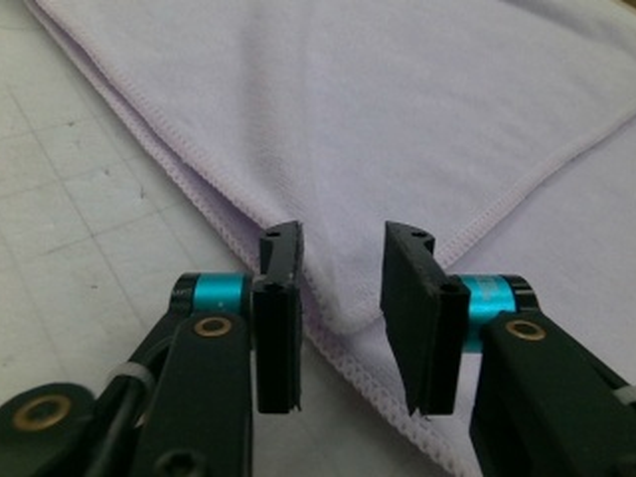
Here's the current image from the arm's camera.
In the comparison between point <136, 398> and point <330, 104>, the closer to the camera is point <136, 398>.
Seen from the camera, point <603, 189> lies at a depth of twenty centimetres.
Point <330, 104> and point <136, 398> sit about fifteen centimetres from each other.
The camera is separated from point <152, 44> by seventeen centimetres.
